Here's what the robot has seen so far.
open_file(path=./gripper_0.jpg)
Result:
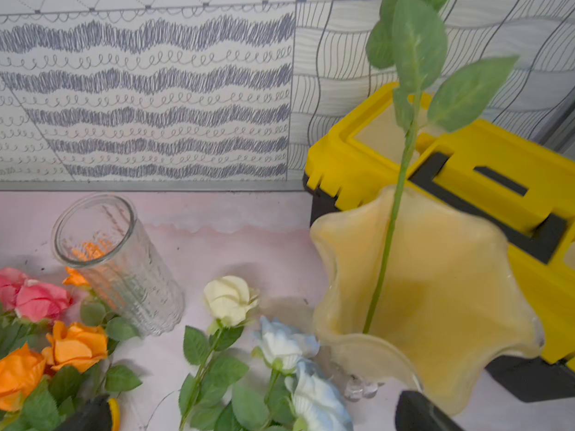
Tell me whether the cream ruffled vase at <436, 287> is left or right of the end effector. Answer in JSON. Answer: {"answer": "right"}
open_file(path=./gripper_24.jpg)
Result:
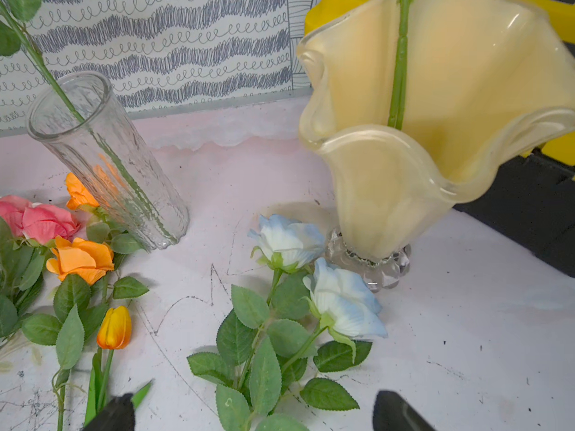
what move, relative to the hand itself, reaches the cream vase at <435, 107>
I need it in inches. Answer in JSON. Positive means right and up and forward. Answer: {"right_in": 5.3, "up_in": 2.5, "forward_in": 7.1}
